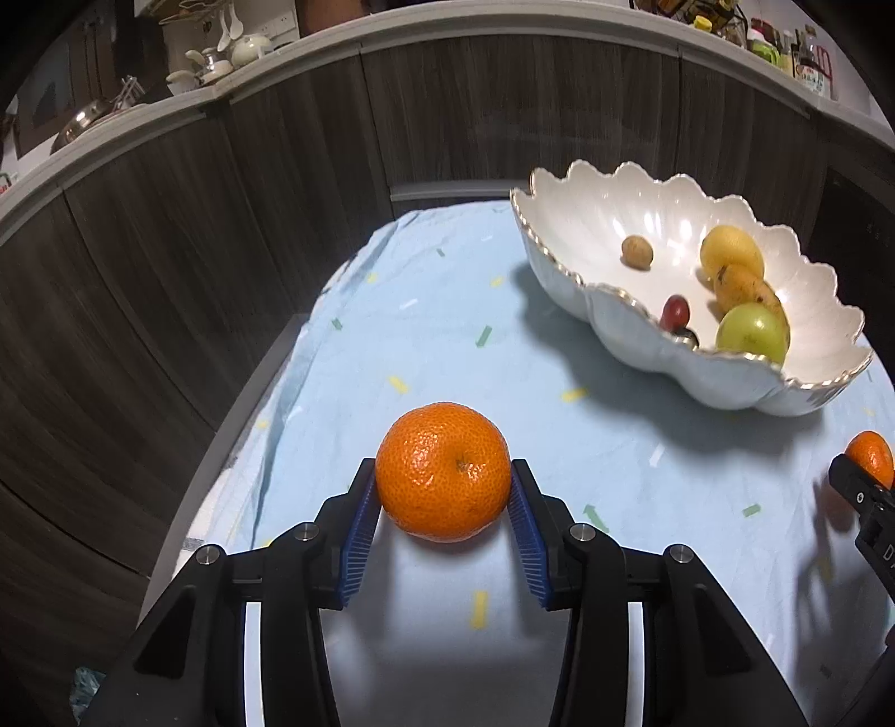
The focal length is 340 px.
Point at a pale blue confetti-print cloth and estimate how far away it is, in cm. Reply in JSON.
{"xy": [638, 460], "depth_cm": 14.0}
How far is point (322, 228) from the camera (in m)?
0.73
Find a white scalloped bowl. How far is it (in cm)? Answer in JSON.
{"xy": [576, 220], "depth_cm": 24.6}
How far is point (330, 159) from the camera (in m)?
0.59
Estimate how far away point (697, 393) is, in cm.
12.6
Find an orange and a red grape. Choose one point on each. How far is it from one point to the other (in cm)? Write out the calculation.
Orange: at (442, 460), depth ≈ 9.8 cm
Red grape: at (676, 314), depth ≈ 17.5 cm
Difference across the image ≈ 15.8 cm
Depth difference = 17.5 - 9.8 = 7.7 cm
Total distance = √(difference across the image² + depth difference²) = √(15.8² + 7.7²) = 17.6 cm
